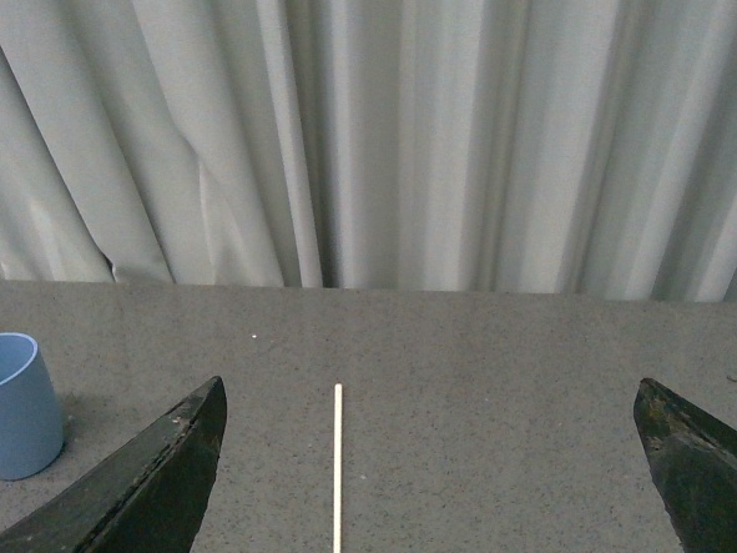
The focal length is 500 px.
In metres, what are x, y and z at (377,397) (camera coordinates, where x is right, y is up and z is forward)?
(0.009, -0.122, 0.498)

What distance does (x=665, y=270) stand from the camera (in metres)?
0.673

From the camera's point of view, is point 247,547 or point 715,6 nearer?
point 247,547

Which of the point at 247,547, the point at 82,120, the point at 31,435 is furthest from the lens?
the point at 82,120

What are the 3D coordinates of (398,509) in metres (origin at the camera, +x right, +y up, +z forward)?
(0.024, -0.185, 0.390)

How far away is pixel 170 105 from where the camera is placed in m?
0.550

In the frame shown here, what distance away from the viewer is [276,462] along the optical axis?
1.421 feet

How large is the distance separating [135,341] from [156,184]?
20.3 centimetres

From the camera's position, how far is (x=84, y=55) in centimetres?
54.5

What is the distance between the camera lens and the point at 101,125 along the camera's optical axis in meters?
0.573

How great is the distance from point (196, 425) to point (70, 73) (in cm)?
58.4

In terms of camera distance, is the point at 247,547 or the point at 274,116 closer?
the point at 247,547

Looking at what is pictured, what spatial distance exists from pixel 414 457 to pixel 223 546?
16.8 cm

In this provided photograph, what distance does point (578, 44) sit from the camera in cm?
51.9

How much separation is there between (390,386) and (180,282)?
0.365 meters

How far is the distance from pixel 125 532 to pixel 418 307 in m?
0.584

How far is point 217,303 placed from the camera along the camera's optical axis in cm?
65.1

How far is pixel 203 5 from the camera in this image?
50.0 centimetres

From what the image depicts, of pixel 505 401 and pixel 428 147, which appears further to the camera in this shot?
pixel 428 147

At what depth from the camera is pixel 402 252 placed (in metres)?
0.709

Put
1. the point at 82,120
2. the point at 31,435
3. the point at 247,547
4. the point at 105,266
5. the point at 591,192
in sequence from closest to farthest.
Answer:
the point at 247,547, the point at 31,435, the point at 82,120, the point at 591,192, the point at 105,266

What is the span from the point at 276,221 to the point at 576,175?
0.380 meters

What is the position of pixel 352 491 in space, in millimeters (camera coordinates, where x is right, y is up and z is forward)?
(-13, -176, 406)
